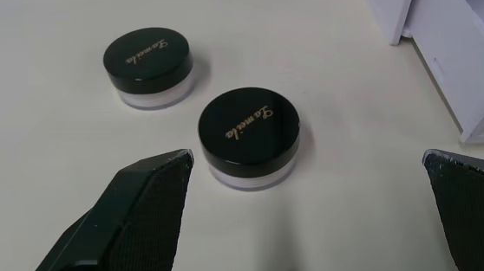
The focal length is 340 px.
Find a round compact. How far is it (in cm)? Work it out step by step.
Pixel: (249, 126)
Edges: (249, 87), (249, 189)
Size in the image = 189 - 87 = 102 px
Real size ~ 6.0 cm
Distance = focal length * real size / size in the image = 340 * 6.0 / 102 = 20.0 cm
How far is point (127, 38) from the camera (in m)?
0.226
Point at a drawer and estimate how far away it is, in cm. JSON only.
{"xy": [467, 16], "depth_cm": 18.9}
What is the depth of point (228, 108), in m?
0.193
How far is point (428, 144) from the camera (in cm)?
20.3
